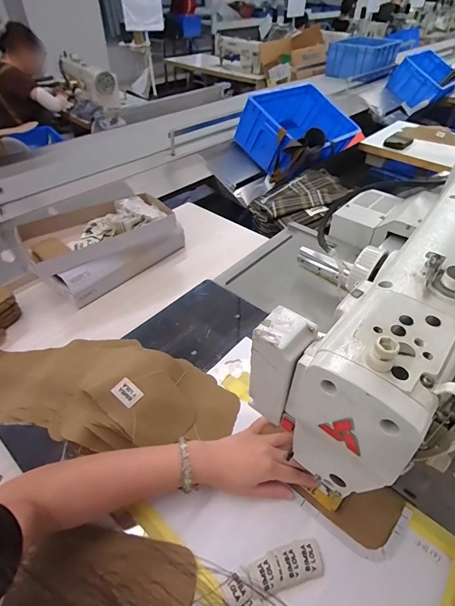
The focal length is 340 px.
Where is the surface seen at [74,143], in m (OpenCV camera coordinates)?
(-0.651, -0.682, 1.457)

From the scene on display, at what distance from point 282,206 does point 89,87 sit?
1804 millimetres

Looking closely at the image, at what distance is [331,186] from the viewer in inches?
42.15

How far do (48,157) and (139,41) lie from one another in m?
1.347

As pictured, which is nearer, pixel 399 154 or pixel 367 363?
pixel 367 363

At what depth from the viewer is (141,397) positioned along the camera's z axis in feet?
1.560

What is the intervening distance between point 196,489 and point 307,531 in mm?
143

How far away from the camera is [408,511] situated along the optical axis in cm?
41.6

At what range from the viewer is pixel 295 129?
1.832m

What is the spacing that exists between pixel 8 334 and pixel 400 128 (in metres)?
2.098

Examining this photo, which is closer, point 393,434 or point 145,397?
point 393,434

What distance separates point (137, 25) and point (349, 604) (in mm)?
2715

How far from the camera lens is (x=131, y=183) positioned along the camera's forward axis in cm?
125.5

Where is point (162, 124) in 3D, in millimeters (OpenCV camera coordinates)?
(-318, -876, 1671)

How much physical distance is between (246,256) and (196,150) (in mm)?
852

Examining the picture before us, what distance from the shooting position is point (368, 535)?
1.321 feet

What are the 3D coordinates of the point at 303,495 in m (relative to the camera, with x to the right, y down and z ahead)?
(0.095, 0.240, 0.425)

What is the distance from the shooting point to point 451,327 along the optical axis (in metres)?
0.293

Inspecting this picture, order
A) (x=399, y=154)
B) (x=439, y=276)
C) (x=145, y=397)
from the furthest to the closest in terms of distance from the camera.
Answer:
(x=399, y=154) > (x=145, y=397) > (x=439, y=276)

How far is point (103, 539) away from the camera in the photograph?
1.285 feet

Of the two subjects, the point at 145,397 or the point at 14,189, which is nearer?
the point at 145,397

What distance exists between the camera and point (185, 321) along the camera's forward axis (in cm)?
64.5

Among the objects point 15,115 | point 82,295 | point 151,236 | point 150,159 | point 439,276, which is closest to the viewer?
point 439,276
